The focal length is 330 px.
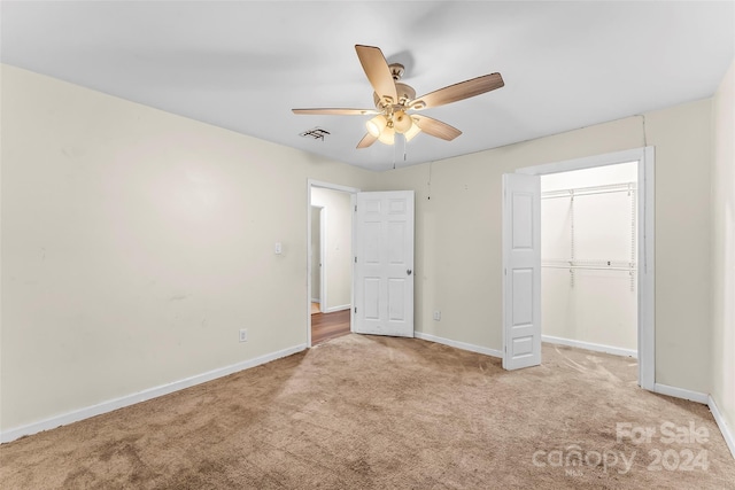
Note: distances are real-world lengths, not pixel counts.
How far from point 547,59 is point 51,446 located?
12.7 ft

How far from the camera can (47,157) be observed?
2244 millimetres

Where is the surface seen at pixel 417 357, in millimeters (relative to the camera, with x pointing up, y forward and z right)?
(-1271, 3707, 564)

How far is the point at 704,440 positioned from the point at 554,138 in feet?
8.78

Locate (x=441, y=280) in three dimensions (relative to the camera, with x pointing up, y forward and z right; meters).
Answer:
(-0.47, 4.32, 0.97)

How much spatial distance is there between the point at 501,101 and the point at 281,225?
2502 mm

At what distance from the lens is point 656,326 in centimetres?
277

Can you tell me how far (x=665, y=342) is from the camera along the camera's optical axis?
8.98 ft

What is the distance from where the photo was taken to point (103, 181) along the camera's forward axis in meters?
2.49

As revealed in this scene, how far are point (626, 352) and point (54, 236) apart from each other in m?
5.46

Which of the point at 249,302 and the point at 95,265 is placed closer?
the point at 95,265

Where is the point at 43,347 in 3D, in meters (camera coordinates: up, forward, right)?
(-0.69, 2.22, -2.19)

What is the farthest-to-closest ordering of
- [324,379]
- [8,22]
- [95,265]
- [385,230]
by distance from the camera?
[385,230] > [324,379] > [95,265] > [8,22]

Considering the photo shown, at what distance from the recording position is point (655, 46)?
189 cm

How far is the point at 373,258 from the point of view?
470 centimetres

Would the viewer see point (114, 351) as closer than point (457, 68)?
No

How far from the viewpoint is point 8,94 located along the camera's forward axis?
211 cm

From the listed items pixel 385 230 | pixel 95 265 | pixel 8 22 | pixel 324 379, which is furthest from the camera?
pixel 385 230

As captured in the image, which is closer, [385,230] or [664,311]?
[664,311]

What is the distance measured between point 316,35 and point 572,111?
2.25m

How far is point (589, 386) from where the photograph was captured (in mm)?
2914

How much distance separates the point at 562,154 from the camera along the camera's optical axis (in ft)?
10.9

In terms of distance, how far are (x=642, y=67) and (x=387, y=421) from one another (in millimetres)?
2911
